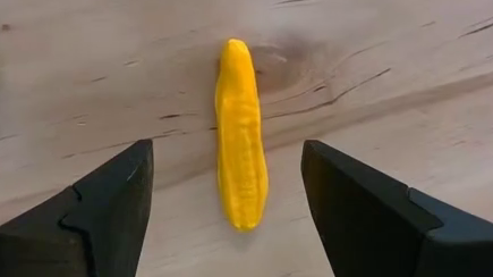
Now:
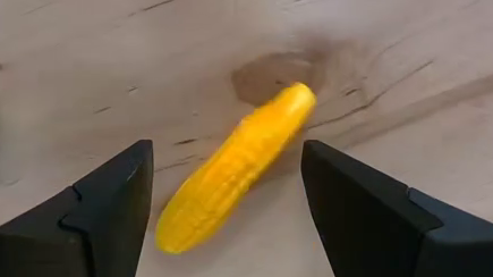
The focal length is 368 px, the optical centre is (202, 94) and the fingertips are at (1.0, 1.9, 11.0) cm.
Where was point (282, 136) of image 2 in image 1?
[258, 120]
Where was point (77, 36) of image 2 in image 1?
[83, 10]
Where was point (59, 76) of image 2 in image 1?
[62, 43]
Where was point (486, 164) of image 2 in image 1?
[425, 163]
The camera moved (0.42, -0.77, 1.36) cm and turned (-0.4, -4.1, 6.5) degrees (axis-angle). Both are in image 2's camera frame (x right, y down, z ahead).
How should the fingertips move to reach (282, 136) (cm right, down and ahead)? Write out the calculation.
Same point in image 1: (258, 120)
Lens distortion: small
Corrected for the turn = (258, 120) rotated by (0.4, 4.1, -6.5) degrees = (288, 110)
Shift in y = 110 - 136 = -26 px
Pixels from centre = 110 - 94 = 16 px
Depth = (focal length * move down - pixels from centre * move ahead) / shift = (368 * (-0.77) - 16 * 1.36) / (-26) = (-283.36 - 21.76) / (-26) = -305.12 / (-26) = 11.7 cm
Right of the camera = (x - centre x) * depth / focal length = (282 - 202) * 11.7 / 368 = 2.5 cm
Down from the camera = (y - centre y) * depth / focal length = (136 - 94) * 11.7 / 368 = 1.3 cm
From the fingertips = (right, down, depth) - fingertips = (2.5, 1.3, 11.7) - (1.0, 1.9, 11.0) = (1.5, -0.6, 0.7) cm
Between the fingers? maybe
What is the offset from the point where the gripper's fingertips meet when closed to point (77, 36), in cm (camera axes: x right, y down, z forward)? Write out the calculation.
Same point in image 1: (83, 10)
Lens distortion: small
Corrected for the turn = (83, 10) rotated by (0.4, 4.1, -6.5) degrees = (103, 21)
Shift in x = 103 - 77 = 26 px
Pixels from centre = 103 - 202 = -99 px
Depth = (focal length * move right - pixels from centre * move ahead) / shift = (368 * 0.42 - (-99) * 1.36) / 26 = (154.56 - (-134.64)) / 26 = 289.2 / 26 = 11.1 cm
Right of the camera = (x - centre x) * depth / focal length = (77 - 202) * 11.1 / 368 = -3.8 cm
Down from the camera = (y - centre y) * depth / focal length = (36 - 94) * 11.1 / 368 = -1.7 cm
From the fingertips = (right, down, depth) - fingertips = (-3.8, -1.7, 11.1) - (1.0, 1.9, 11.0) = (-4.8, -3.6, 0.1) cm
Between the fingers? no
